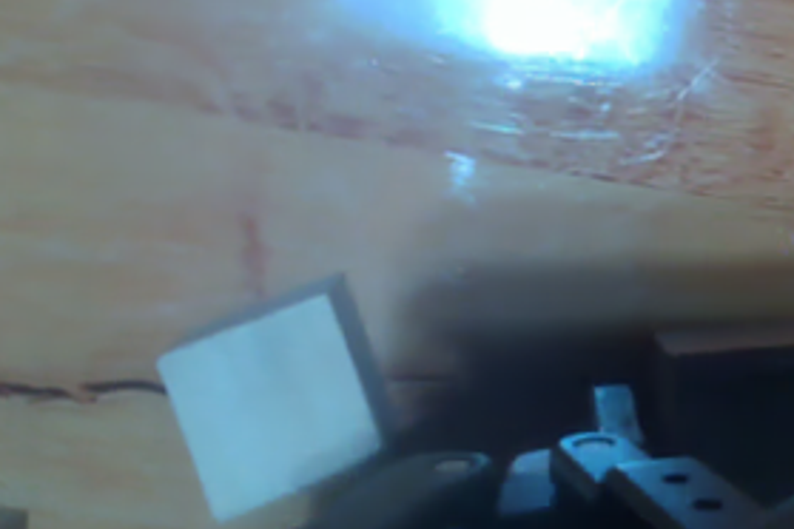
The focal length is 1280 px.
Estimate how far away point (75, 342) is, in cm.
24.3
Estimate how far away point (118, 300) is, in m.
0.24
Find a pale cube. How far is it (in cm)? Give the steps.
Position in the image: (277, 405)
Endpoints: (244, 310), (313, 482)
Apparent size = √((313 − 244)² + (482 − 310)²) = 185 px
Physical size ≈ 3.1 cm
Distance = focal length × physical size / apparent size = 1280 × 3.1 / 185 = 21.4 cm
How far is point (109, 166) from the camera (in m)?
0.24
